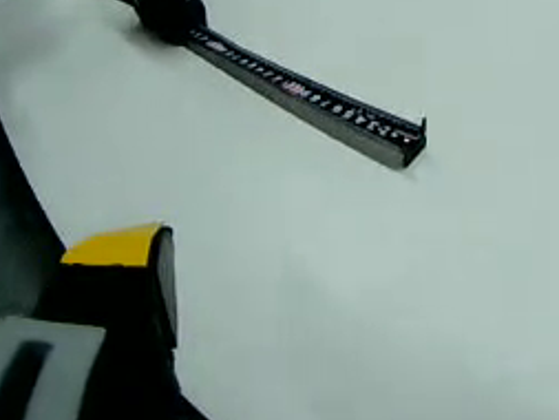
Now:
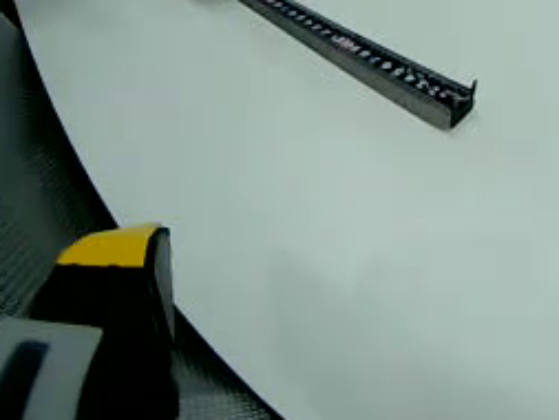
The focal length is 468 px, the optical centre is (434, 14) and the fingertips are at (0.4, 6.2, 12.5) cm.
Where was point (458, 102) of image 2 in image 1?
[409, 141]
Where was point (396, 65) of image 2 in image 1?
[347, 107]
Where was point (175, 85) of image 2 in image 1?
[135, 140]
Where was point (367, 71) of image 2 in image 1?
[319, 116]
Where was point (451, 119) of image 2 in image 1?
[403, 159]
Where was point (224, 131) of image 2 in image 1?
[183, 184]
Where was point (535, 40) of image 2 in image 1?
[489, 70]
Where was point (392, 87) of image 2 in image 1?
[343, 130]
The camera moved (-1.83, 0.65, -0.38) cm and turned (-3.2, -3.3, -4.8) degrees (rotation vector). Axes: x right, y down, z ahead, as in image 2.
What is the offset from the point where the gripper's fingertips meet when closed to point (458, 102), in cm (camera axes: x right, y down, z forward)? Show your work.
In image 1: (409, 141)
Lens distortion: small
Corrected for the turn = (409, 141) rotated by (3.2, 3.3, 4.8) degrees = (427, 112)
Parallax in x = 427 − 458 = -31 px
Pixels from centre = 427 − 434 = -7 px
Depth = (focal length × move right − pixels from centre × move ahead) ÷ parallax = (468 × (-1.83) − (-7) × (-0.38)) ÷ (-31) = (-856.44 − 2.66) ÷ (-31) = -859.1 ÷ (-31) = 27.7 cm
Right of the camera = (x − centre x) × depth ÷ focal length = (458 − 434) × 27.7 ÷ 468 = 1.4 cm
Down from the camera = (y − centre y) × depth ÷ focal length = (102 − 14) × 27.7 ÷ 468 = 5.2 cm
Offset = (right, down, depth) − fingertips = (1.4, 5.2, 27.7) − (0.4, 6.2, 12.5) = (1.0, -1.0, 15.2) cm
Between the fingers? no
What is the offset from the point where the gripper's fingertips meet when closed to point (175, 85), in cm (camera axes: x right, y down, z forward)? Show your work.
In image 1: (135, 140)
Lens distortion: too large to triangulate
Estimated depth ≈ 29.8 cm
Right of the camera ≈ -18.7 cm
Down from the camera ≈ 5.1 cm
Offset = (right, down, depth) − fingertips = (-18.7, 5.1, 29.8) − (0.4, 6.2, 12.5) = (-19.1, -1.1, 17.3) cm
Between the fingers? no
